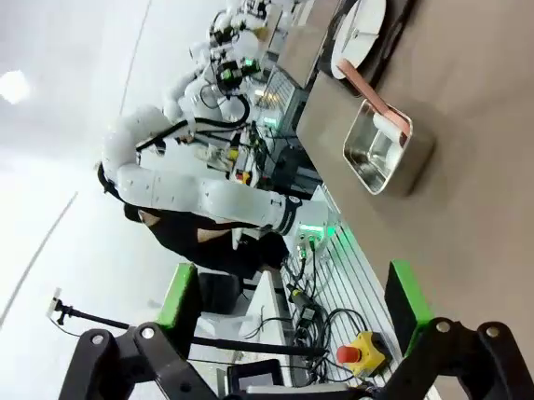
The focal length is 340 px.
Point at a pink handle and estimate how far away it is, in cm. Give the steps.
Pixel: (345, 64)
Edges: (338, 62), (409, 134)
Size in pixels = √((409 − 338)² + (134 − 62)²) = 101 px
Real size ≈ 14.5 cm
Depth = focal length × real size ÷ size in pixels = 340 × 14.5 ÷ 101 = 48.8 cm
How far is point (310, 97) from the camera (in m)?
1.082
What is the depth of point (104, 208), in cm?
349.8
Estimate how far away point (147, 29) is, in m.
3.609
